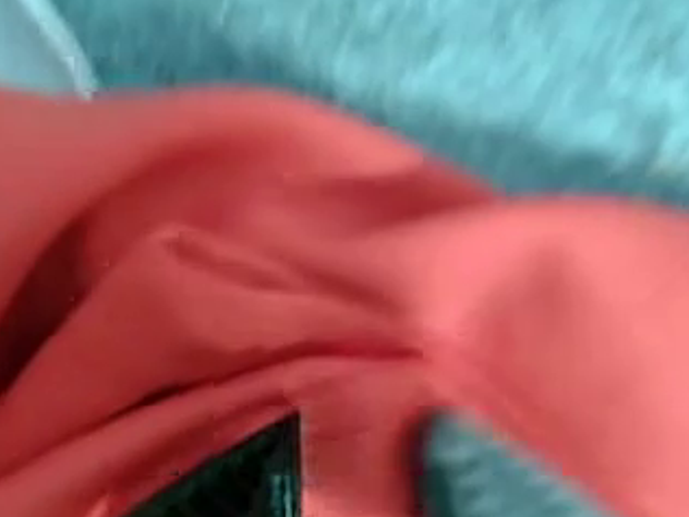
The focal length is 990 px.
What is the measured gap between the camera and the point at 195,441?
132 mm

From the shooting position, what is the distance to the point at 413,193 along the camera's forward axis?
13.1 cm

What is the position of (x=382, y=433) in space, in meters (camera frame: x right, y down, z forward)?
(0.005, 0.024, 0.133)

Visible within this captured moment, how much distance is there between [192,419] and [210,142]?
3.7 centimetres

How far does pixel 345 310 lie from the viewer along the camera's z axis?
0.13 meters

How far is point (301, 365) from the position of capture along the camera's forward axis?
13.2 cm

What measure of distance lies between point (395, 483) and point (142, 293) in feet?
0.14

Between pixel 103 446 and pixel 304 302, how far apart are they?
0.03 metres

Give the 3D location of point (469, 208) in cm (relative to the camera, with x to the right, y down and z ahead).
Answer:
(1.6, -0.7, 13.0)

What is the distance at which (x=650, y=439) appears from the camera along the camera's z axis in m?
0.14

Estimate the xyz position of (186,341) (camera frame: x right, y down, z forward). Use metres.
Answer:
(-0.021, 0.011, 0.131)

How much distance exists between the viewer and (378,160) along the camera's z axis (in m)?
0.13

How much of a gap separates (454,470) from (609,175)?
4.6cm

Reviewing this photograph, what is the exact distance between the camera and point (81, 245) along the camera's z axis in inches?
5.15

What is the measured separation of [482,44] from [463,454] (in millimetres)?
52

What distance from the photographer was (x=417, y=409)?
5.25 inches

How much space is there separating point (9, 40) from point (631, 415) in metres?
0.10

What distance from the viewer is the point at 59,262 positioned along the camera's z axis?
0.13 m
